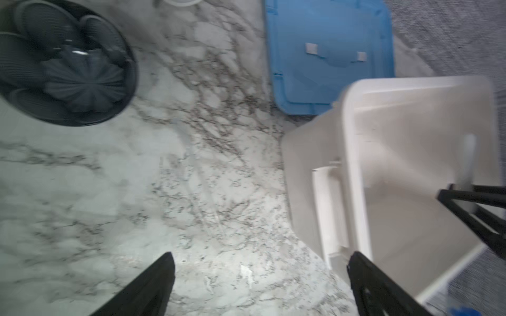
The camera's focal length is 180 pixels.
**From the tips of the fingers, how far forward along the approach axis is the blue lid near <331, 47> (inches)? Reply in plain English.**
Looks like 14.3 inches.

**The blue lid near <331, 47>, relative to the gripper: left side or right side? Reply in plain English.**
Right for the blue lid near <331, 47>.

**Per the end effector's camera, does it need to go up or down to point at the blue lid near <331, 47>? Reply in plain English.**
Up.

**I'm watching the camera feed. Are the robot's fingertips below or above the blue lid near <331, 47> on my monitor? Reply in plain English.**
In the picture, the robot's fingertips are below the blue lid near <331, 47>.

